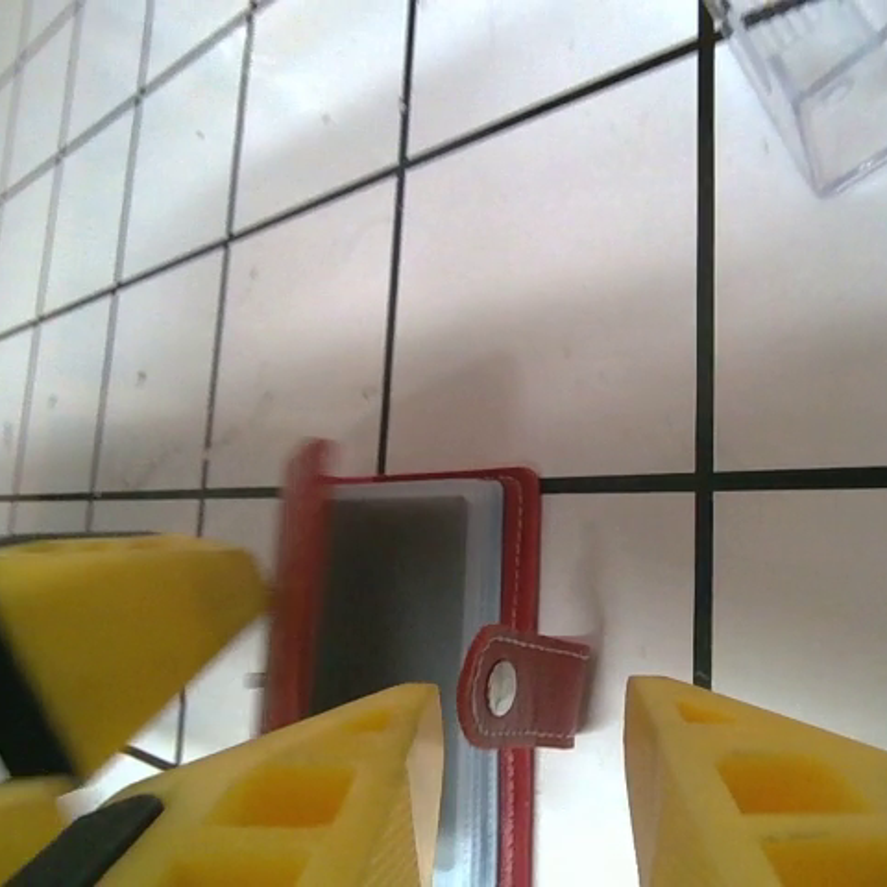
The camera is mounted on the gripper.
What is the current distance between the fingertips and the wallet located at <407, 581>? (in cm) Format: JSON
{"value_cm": 9.6}
